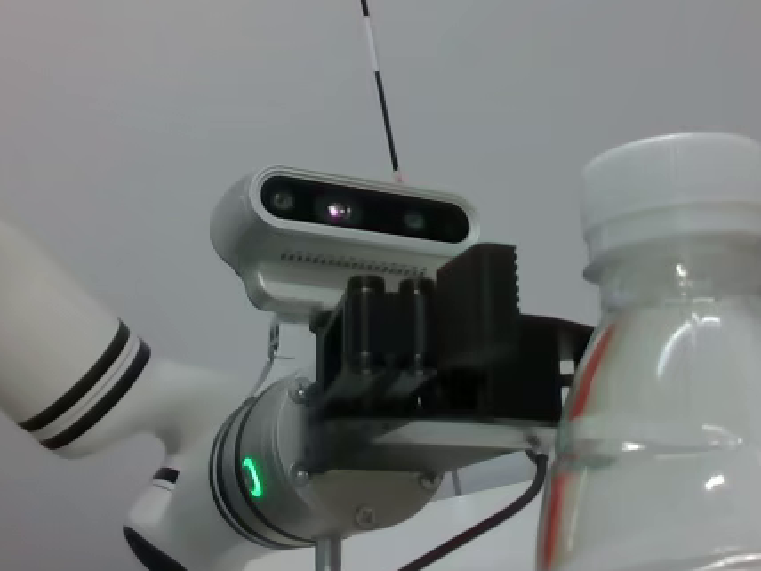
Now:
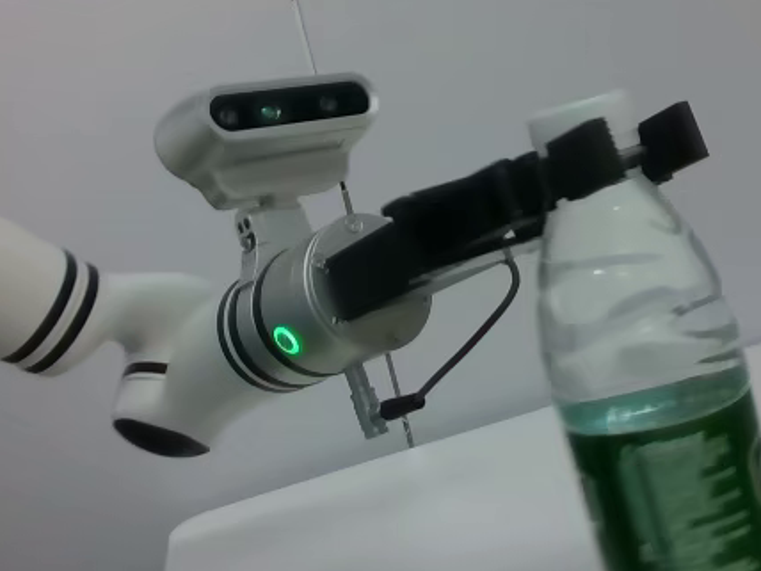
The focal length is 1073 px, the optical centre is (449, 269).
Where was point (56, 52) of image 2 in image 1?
[120, 58]
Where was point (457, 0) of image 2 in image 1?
[537, 26]
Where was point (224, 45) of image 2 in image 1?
[292, 60]
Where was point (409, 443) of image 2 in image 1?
[455, 485]
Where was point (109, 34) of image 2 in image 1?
[175, 43]
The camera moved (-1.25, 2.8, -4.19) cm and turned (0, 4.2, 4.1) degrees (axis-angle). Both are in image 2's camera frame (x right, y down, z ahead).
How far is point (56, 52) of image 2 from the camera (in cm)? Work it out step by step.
Same point in image 1: (120, 58)
Lens distortion: small
Without the rotation = (120, 58) rotated by (0, -4.2, -4.1) degrees = (17, 80)
Shift in x = 17 − 56 = -39 px
Pixels from centre = 17 − 449 = -432 px
Depth = (focal length × move right − pixels from centre × move ahead) ÷ shift = (1073 × (-1.25) − (-432) × (-4.19)) ÷ (-39) = (-1341.25 − 1810.08) ÷ (-39) = -3151.33 ÷ (-39) = 80.8 cm
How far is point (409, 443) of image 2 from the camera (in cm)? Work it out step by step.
Same point in image 1: (455, 485)
Lens distortion: small
Without the rotation = (455, 485) rotated by (0, -4.2, -4.1) degrees = (392, 487)
Shift in y = 487 − 443 = 44 px
Pixels from centre = 487 − 269 = 218 px
Depth = (focal length × move down − pixels from centre × move ahead) ÷ shift = (1073 × 2.8 − 218 × (-4.19)) ÷ 44 = (3004.4 − (-913.42)) ÷ 44 = 3917.82 ÷ 44 = 89.0 cm
